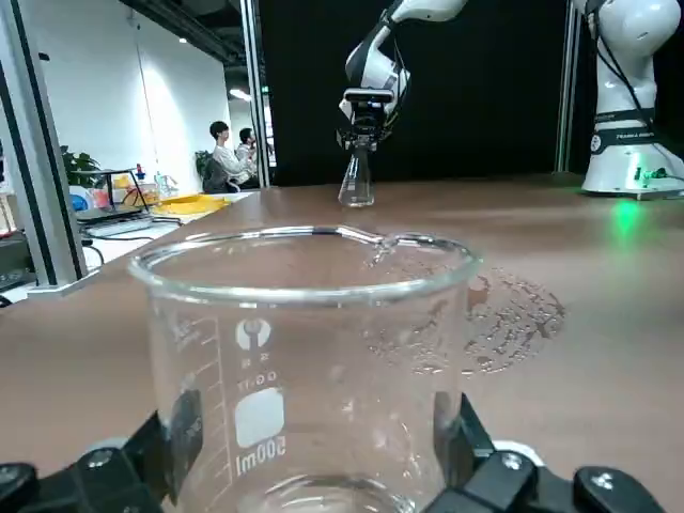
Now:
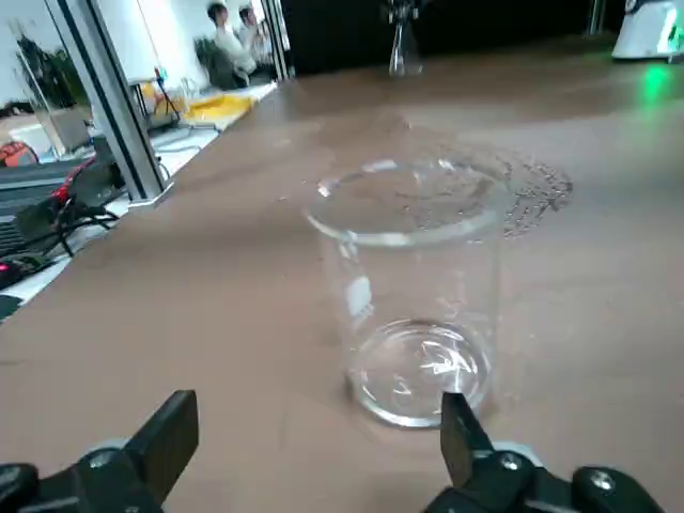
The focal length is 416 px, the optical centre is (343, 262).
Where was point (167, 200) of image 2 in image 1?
[83, 289]
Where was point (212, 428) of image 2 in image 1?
out of view
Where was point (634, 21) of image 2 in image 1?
[600, 160]
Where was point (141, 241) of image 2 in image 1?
[17, 336]
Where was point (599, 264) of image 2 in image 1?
[619, 420]
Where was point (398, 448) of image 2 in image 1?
out of view
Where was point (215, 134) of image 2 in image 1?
[175, 227]
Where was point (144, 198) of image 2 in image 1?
[53, 284]
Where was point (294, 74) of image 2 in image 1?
[276, 184]
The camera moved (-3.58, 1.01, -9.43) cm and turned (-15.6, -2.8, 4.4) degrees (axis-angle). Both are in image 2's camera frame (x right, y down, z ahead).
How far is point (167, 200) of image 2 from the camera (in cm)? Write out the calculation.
In image 1: (83, 289)
Lens distortion: small
With the camera's turn undone = (83, 289) rotated by (15.6, 2.8, -4.4) degrees = (106, 194)
Shift in x = 106 - 167 = -61 px
Pixels from centre = 106 - 343 = -237 px
Depth = (focal length · move right - pixels from centre · move ahead) / shift = (416 · (-3.58) - (-237) · (-9.43)) / (-61) = (-1489.28 - 2234.91) / (-61) = -3724.19 / (-61) = 61.1 cm
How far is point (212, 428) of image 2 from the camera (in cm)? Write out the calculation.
In image 1: out of view, so can't triangulate
Estimated depth ≈ 24.2 cm
